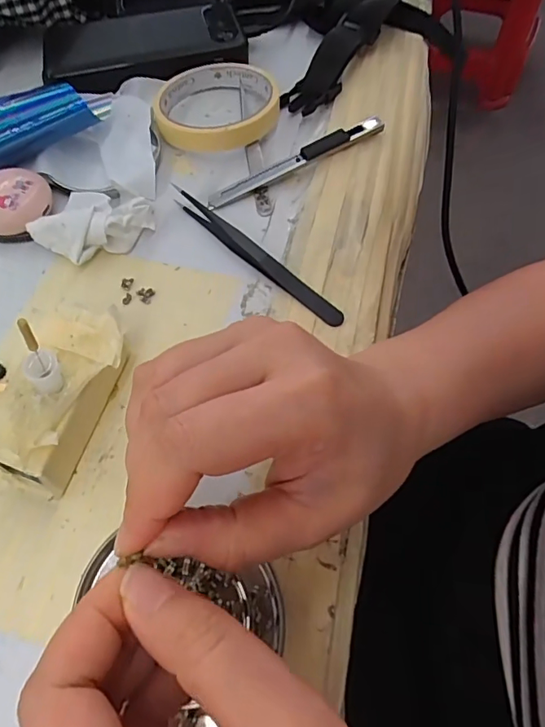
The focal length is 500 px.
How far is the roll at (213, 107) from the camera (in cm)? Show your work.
Endpoints: (152, 107), (279, 107)
Real size ≈ 9.0 cm
Size in pixels = 279 - 152 = 127 px
Depth = focal length · real size / size in pixels = 500 · 9.0 / 127 = 35.4 cm
